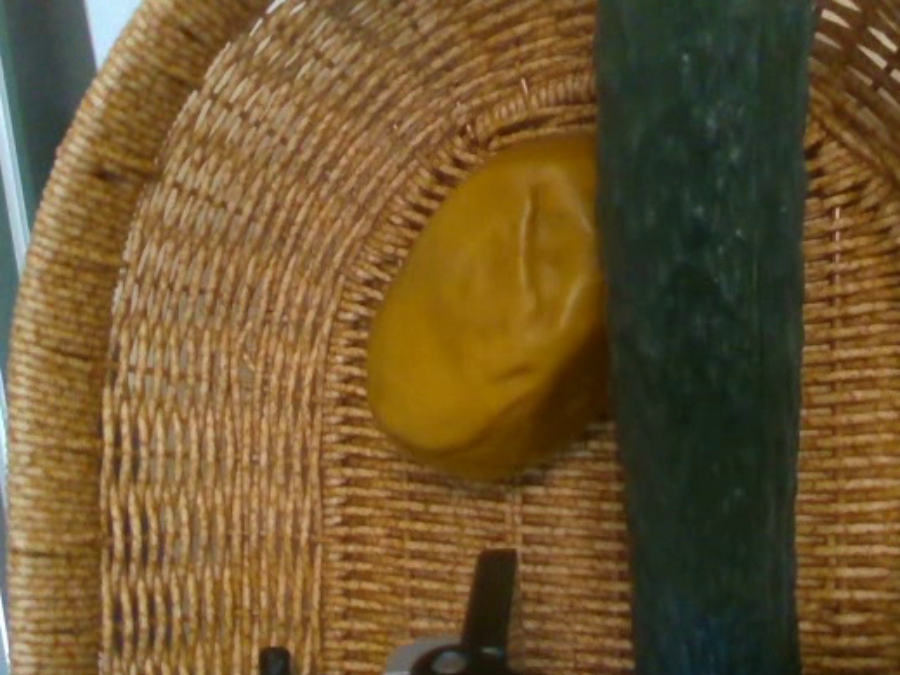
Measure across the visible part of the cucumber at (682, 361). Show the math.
Physical size ~ 3.6 cm
Edge pixels: (612, 360), (802, 363)
Size in pixels = sqrt((802 - 612)**2 + (363 - 360)**2) = 190 px
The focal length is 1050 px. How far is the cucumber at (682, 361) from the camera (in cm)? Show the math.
Depth = focal length * physical size / size in pixels = 1050 * 3.6 / 190 = 19.9 cm
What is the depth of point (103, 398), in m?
0.273
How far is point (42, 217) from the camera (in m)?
0.255
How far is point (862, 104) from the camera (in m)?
0.241
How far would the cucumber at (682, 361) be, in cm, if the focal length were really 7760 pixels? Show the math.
Depth = focal length * physical size / size in pixels = 7760 * 3.6 / 190 = 147.0 cm
